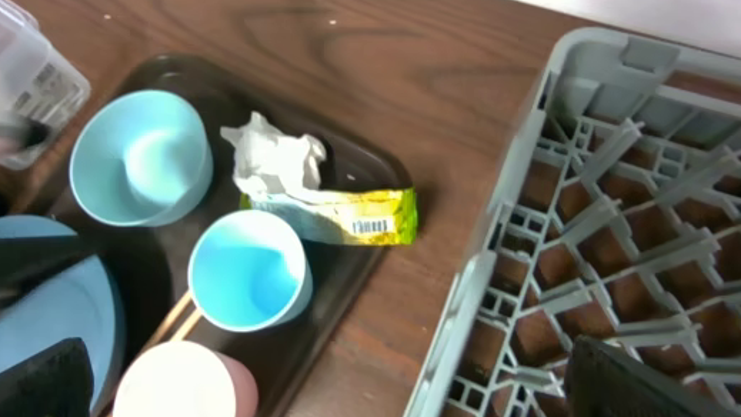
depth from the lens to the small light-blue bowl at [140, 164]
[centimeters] Roughly 42.8 centimeters.
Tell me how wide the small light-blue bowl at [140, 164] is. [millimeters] Roughly 122 millimeters.
